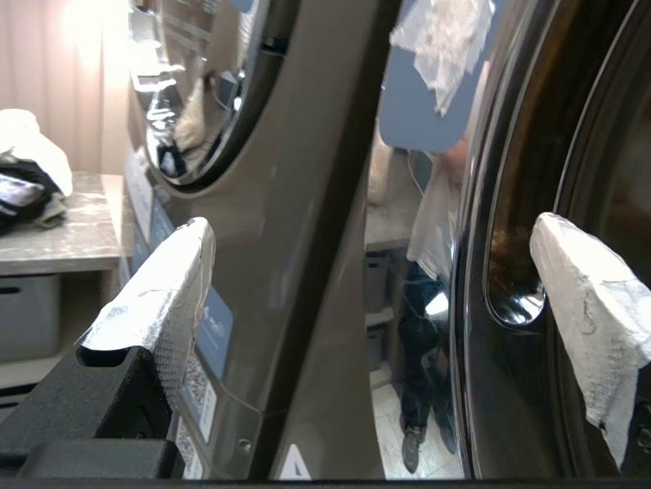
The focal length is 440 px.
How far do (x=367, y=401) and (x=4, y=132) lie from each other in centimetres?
119.1

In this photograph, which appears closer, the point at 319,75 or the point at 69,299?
the point at 319,75

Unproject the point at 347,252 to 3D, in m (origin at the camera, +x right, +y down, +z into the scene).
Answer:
(0.014, 0.005, 0.278)

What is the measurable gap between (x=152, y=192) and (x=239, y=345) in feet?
1.05

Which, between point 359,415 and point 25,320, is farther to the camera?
point 25,320

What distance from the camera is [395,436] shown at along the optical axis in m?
0.24

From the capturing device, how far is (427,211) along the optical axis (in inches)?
8.64

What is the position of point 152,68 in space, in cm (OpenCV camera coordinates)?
(-25.1, -25.6, 65.4)

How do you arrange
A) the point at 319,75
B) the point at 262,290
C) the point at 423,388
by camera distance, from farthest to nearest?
the point at 262,290 > the point at 319,75 > the point at 423,388

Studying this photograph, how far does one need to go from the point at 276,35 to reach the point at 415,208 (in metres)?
0.23

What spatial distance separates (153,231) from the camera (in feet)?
2.11

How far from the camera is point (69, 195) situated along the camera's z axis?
1.30 metres

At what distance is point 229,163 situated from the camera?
0.45 m

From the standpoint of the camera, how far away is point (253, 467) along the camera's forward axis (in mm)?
517

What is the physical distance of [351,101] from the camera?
13.55 inches

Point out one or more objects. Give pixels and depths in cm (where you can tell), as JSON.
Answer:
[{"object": "desk", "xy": [38, 245], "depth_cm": 106.1}, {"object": "door", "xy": [648, 170]}]

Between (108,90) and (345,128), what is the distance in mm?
1291

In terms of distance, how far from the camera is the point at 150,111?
0.63 meters
